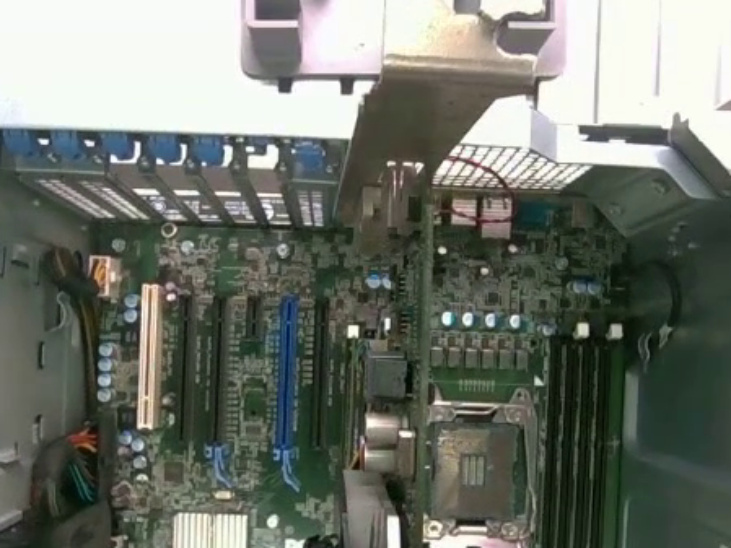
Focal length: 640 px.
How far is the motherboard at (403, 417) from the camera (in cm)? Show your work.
Actual span ~ 30.8 cm
Edge pixels: (114, 434), (619, 406)
Span in pixels = sqrt((619 - 114)**2 + (434 - 406)**2) = 506 px
Depth = focal length * actual span / span in pixels = 640 * 30.8 / 506 = 39.0 cm
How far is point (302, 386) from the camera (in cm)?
38.9
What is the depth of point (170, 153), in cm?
27.2
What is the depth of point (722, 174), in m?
0.249
